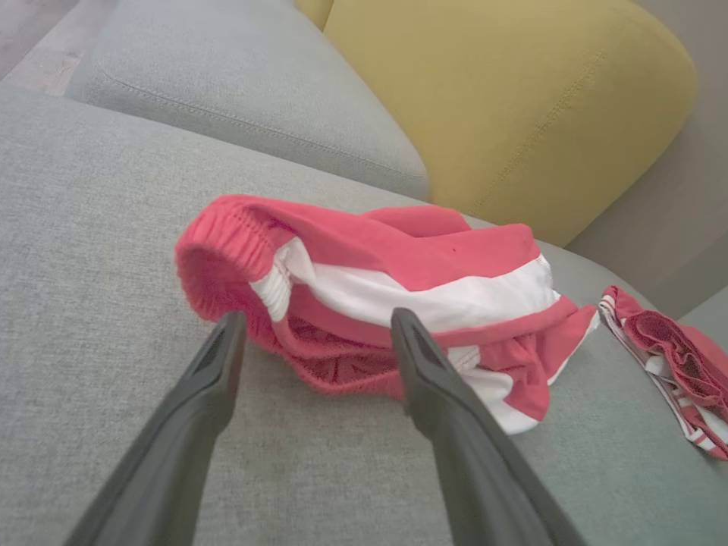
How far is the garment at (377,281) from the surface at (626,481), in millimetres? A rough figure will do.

224 millimeters

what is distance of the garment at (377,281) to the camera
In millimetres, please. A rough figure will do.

153 millimeters

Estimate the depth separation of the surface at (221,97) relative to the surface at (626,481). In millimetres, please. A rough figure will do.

228 millimeters

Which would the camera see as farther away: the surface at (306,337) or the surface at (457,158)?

the surface at (457,158)

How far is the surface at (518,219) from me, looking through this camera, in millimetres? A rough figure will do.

702 millimeters

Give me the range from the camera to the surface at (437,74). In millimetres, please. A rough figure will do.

780 millimeters

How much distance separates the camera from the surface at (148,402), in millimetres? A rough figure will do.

132 millimeters

